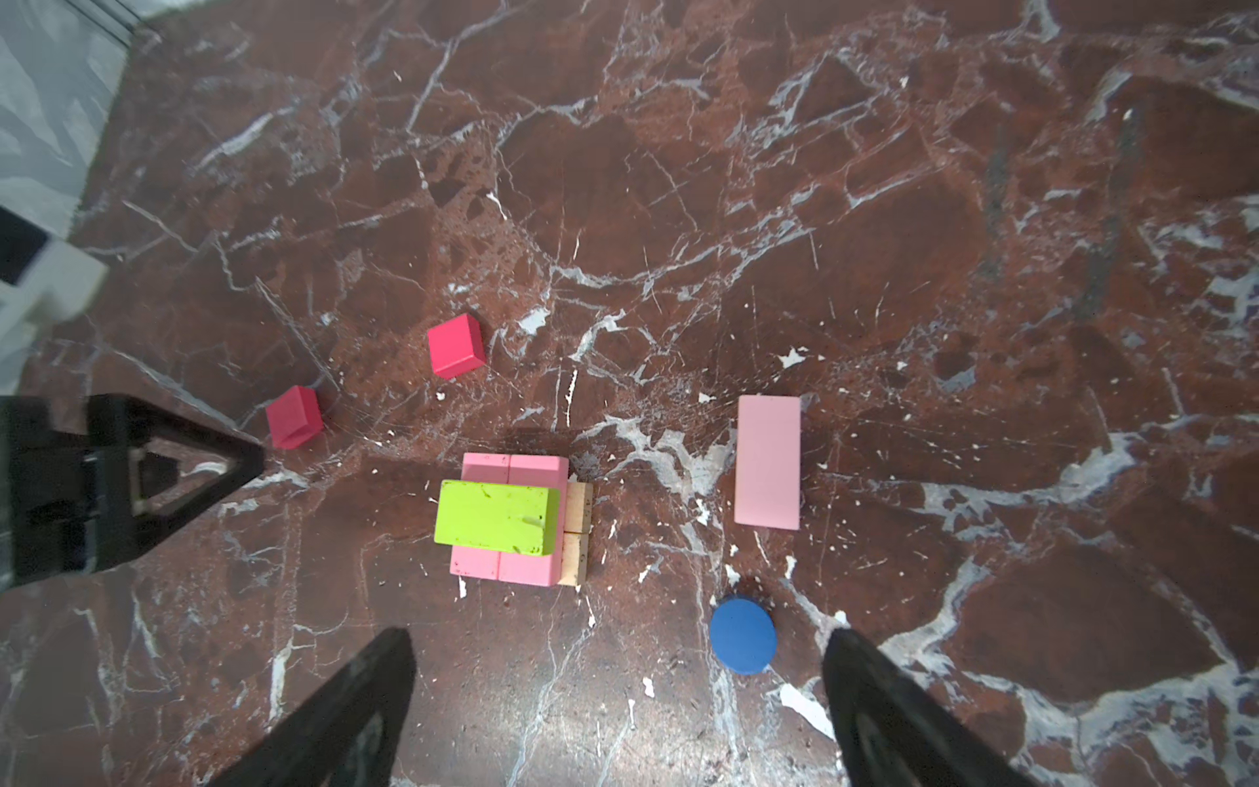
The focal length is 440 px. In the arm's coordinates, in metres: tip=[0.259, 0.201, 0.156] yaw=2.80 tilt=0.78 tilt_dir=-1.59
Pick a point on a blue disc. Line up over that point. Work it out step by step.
Blue disc: pixel (745, 637)
Going straight down, the gripper lands at: (695, 575)
Offset right in the image ≈ 0.023 m
Offset up in the image ≈ -0.024 m
Image right, in the arm's axes = (cos(yaw), sin(yaw)) = (cos(2.80), sin(2.80)) = (-0.942, 0.335)
Image up, in the arm's axes = (-sin(yaw), cos(yaw)) = (-0.335, -0.942)
Move = offset right · image right + offset up · image up = 0.023 · (-0.942, 0.335) + (-0.024) · (-0.335, -0.942) = (-0.014, 0.030) m
New position = tip + move = (0.259, 0.201) + (-0.014, 0.030) = (0.245, 0.231) m
Distance to move = √((-0.014)² + 0.030²) = 0.033 m
Lined up already (within 0.02 m)? 0.033 ≥ 0.02, so no
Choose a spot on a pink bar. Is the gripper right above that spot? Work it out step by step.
Pink bar: pixel (767, 454)
Going straight down, the gripper lands at: (695, 575)
Offset right in the image ≈ 0.040 m
Offset up in the image ≈ 0.055 m
Image right, in the arm's axes = (cos(yaw), sin(yaw)) = (cos(2.80), sin(2.80)) = (-0.942, 0.335)
Image up, in the arm's axes = (-sin(yaw), cos(yaw)) = (-0.335, -0.942)
Move = offset right · image right + offset up · image up = 0.040 · (-0.942, 0.335) + 0.055 · (-0.335, -0.942) = (-0.056, -0.038) m
New position = tip + move = (0.259, 0.201) + (-0.056, -0.038) = (0.203, 0.163) m
Distance to move = √((-0.056)² + (-0.038)²) = 0.068 m
Lined up (within 0.02 m)? 0.068 ≥ 0.02, so no
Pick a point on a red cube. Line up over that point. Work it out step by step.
Red cube: pixel (295, 419)
Going straight down, the gripper lands at: (695, 575)
Offset right in the image ≈ -0.265 m
Offset up in the image ≈ 0.092 m
Image right, in the arm's axes = (cos(yaw), sin(yaw)) = (cos(2.80), sin(2.80)) = (-0.942, 0.335)
Image up, in the arm's axes = (-sin(yaw), cos(yaw)) = (-0.335, -0.942)
Move = offset right · image right + offset up · image up = -0.265 · (-0.942, 0.335) + 0.092 · (-0.335, -0.942) = (0.219, -0.175) m
New position = tip + move = (0.259, 0.201) + (0.219, -0.175) = (0.478, 0.026) m
Distance to move = √(0.219² + (-0.175)²) = 0.280 m
Lined up already (within 0.02 m)? 0.280 ≥ 0.02, so no
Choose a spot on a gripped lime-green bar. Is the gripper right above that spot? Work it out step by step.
Gripped lime-green bar: pixel (500, 517)
Going straight down, the gripper lands at: (695, 575)
Offset right in the image ≈ -0.087 m
Offset up in the image ≈ 0.027 m
Image right, in the arm's axes = (cos(yaw), sin(yaw)) = (cos(2.80), sin(2.80)) = (-0.942, 0.335)
Image up, in the arm's axes = (-sin(yaw), cos(yaw)) = (-0.335, -0.942)
Move = offset right · image right + offset up · image up = -0.087 · (-0.942, 0.335) + 0.027 · (-0.335, -0.942) = (0.073, -0.055) m
New position = tip + move = (0.259, 0.201) + (0.073, -0.055) = (0.332, 0.146) m
Distance to move = √(0.073² + (-0.055)²) = 0.091 m
Lined up (within 0.02 m)? 0.091 ≥ 0.02, so no
